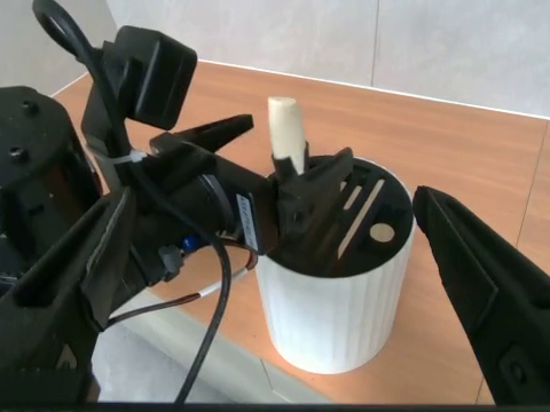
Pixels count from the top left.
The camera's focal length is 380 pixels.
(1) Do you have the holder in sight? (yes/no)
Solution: yes
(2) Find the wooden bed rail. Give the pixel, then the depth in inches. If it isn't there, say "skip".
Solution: skip
